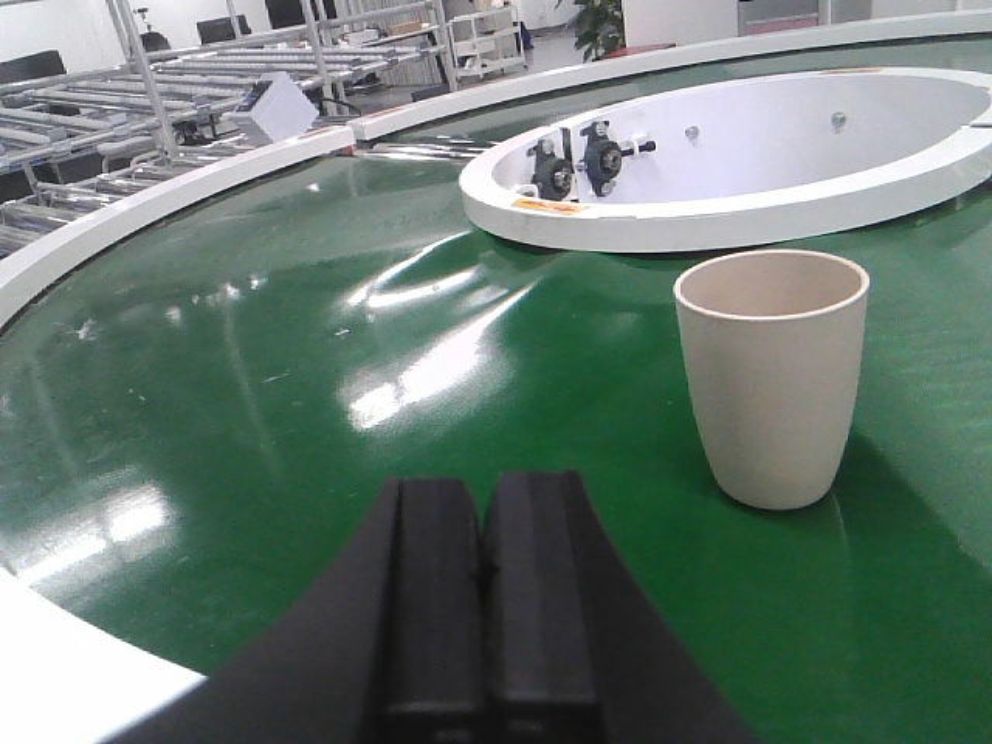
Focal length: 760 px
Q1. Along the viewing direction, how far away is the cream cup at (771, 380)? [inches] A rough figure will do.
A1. around 12 in

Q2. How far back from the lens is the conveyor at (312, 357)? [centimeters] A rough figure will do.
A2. around 59 cm

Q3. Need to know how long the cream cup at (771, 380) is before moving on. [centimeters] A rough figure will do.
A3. around 12 cm

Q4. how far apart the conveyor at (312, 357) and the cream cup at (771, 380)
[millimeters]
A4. around 376 mm

